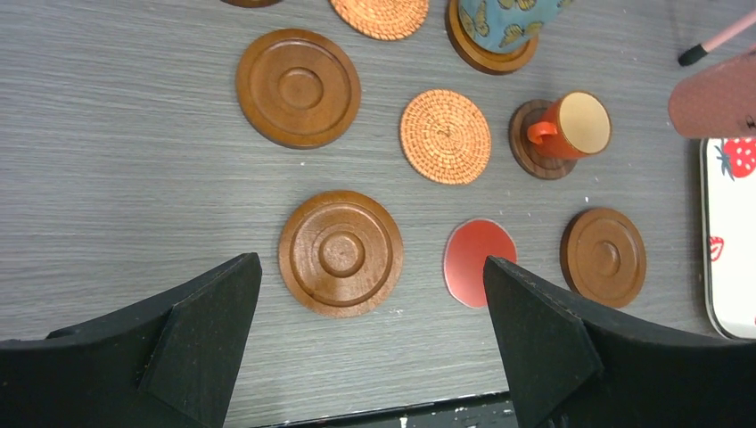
Q: Which way, right or left, is the correct direction to pan the camera to centre the large brown coaster seen at (602, 254)?
A: Right
Q: Someone sees this photo directly on a screen. Which half, left or right, should they look at to find the large brown coaster seen at (602, 254)?
A: Right
